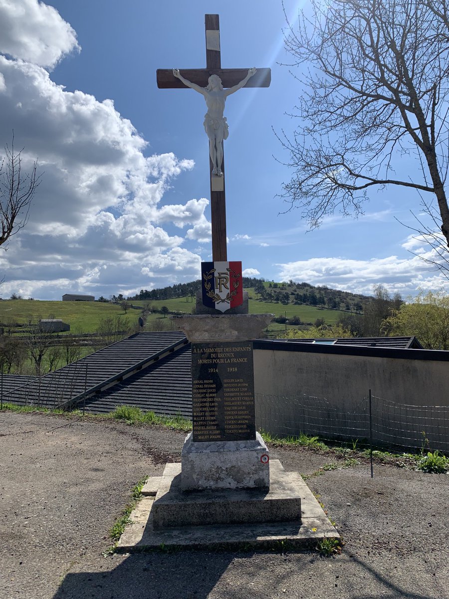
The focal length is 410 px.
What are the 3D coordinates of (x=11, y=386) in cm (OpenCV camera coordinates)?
(-1073, 435, 2050)

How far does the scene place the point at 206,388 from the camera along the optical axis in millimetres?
4738

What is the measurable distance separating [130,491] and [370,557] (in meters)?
3.07

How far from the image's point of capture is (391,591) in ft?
10.6

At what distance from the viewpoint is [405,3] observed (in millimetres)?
5668

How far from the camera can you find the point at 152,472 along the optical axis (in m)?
6.27

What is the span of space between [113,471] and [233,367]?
3.01 meters

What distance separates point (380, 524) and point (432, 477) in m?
2.08

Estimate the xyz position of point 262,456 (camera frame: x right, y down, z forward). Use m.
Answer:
(0.43, 1.77, 4.57)

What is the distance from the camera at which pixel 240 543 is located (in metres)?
3.88

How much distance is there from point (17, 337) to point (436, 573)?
39.2 m

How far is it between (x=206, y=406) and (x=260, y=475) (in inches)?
38.0

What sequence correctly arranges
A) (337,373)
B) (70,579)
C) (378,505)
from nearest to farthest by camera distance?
1. (70,579)
2. (378,505)
3. (337,373)

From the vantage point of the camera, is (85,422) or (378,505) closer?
(378,505)

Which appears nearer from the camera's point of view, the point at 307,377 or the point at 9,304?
the point at 307,377

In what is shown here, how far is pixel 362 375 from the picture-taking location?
1065cm

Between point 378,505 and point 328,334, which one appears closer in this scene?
point 378,505

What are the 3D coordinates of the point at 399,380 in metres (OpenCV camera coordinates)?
(4.34, 2.00, 10.09)

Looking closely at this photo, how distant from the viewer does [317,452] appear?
7.41 metres

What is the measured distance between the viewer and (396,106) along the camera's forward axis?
648 cm

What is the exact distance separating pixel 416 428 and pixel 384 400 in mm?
932

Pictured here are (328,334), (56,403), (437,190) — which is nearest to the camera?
(437,190)

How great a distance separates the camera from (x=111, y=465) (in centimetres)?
661
